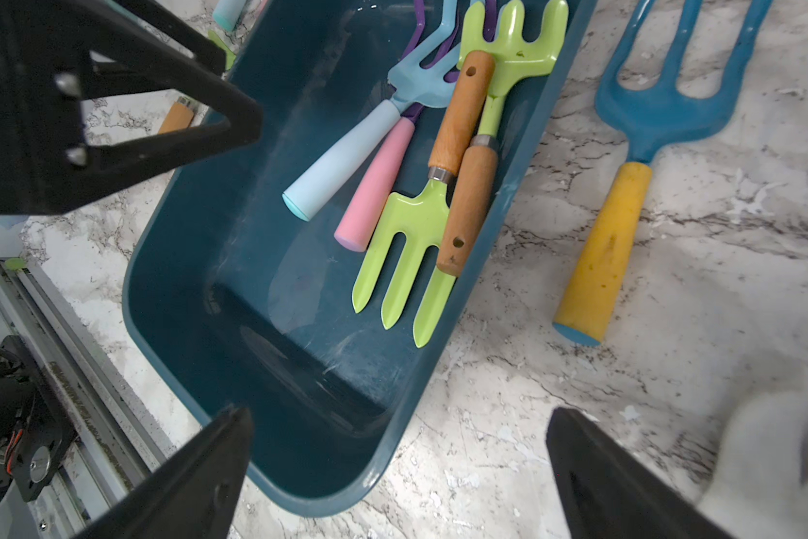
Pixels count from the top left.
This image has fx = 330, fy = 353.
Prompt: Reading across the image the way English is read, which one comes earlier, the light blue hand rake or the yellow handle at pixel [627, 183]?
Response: The light blue hand rake

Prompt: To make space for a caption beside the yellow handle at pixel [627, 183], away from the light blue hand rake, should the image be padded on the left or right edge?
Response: Right

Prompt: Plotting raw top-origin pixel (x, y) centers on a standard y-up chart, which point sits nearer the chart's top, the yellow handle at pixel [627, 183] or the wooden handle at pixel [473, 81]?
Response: The yellow handle

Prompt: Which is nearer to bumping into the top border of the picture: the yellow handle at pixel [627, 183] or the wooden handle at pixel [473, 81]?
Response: The wooden handle

